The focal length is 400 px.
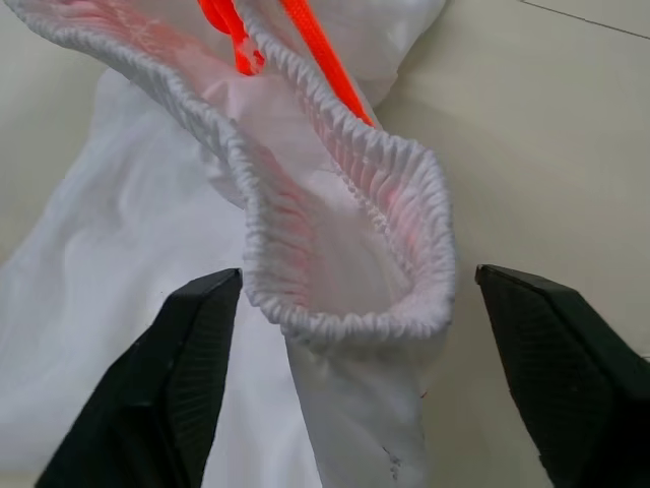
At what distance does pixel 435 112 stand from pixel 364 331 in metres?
0.134

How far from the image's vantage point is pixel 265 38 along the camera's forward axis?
116 mm

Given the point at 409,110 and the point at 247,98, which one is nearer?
the point at 247,98

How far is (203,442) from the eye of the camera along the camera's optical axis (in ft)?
0.229

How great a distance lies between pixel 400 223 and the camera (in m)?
0.094

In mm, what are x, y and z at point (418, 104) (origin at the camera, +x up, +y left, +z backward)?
(62, -43, -178)

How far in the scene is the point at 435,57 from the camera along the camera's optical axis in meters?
0.186

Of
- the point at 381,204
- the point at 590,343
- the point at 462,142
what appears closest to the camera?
the point at 590,343

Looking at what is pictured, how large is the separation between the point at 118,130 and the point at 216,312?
0.170m

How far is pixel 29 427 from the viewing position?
155mm

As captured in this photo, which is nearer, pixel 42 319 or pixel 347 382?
pixel 347 382

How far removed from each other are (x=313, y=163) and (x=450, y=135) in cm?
8.3

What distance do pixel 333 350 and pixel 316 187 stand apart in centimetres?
4.9

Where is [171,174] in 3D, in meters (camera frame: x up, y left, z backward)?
(0.032, 0.071, -0.189)

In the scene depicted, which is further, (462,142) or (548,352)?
(462,142)

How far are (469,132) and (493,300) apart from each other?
101 millimetres

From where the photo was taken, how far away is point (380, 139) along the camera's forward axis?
0.090 meters

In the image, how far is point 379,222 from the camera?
10.1 cm

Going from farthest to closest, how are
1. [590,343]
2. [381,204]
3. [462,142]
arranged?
[462,142] → [381,204] → [590,343]

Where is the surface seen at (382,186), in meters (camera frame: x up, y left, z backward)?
(0.014, -0.015, -0.097)

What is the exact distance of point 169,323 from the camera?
0.225 feet

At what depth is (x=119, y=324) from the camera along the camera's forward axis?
0.166 meters

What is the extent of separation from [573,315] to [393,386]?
0.034 metres
